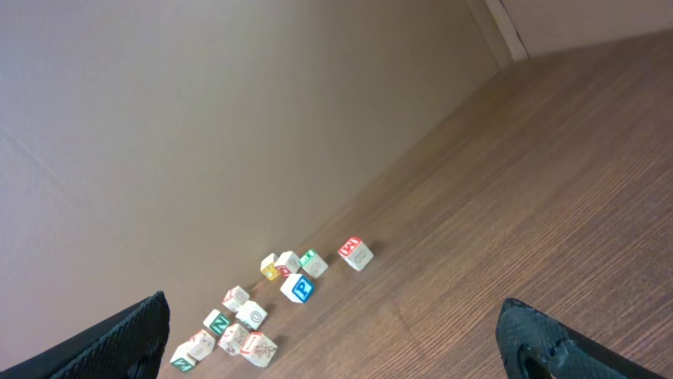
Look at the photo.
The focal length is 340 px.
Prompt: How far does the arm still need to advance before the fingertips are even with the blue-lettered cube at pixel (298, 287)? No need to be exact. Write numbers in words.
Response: Thirty-one centimetres

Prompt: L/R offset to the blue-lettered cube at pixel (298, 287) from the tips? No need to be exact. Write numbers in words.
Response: Five centimetres left

